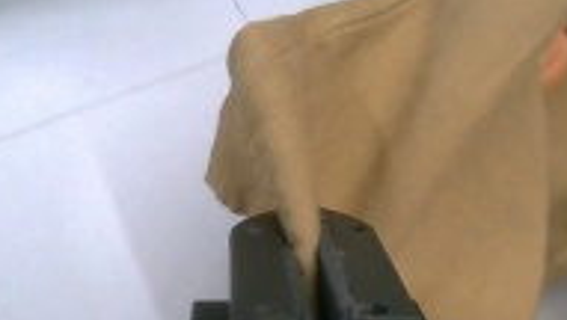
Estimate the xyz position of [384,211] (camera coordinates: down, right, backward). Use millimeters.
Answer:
(11, 21, -139)

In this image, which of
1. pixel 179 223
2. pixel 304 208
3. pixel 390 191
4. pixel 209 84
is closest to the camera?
pixel 304 208

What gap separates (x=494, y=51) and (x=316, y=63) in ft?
0.142

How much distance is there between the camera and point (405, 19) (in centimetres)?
15.8

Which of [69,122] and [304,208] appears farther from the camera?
[69,122]

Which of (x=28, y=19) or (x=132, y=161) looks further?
(x=28, y=19)

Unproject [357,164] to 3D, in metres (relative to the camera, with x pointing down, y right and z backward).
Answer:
(0.001, 0.016, -0.147)

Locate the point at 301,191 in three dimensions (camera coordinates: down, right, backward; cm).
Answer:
(0.5, 0.3, -10.3)

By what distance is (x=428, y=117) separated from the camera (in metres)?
0.145

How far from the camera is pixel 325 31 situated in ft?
0.455

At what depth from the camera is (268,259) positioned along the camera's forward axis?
92 mm

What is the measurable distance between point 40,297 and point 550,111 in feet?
0.501

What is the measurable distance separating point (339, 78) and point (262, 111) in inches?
1.36

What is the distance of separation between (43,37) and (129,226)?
0.274 ft

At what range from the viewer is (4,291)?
17.0cm

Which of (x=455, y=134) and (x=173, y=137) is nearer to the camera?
(x=455, y=134)

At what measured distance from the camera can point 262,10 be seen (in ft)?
0.741

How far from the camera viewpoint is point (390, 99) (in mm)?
154

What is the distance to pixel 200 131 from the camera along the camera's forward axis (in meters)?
0.198

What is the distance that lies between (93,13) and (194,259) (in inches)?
4.08

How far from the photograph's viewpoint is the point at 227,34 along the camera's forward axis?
22.0 cm

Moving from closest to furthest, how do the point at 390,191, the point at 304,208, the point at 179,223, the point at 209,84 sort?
the point at 304,208 → the point at 390,191 → the point at 179,223 → the point at 209,84

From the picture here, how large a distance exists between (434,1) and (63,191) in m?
0.114
